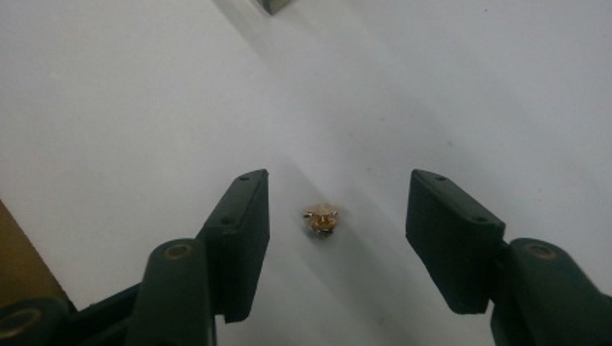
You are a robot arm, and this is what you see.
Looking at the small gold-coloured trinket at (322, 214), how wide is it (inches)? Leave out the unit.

0.5

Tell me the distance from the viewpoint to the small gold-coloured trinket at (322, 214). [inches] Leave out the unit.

4.9

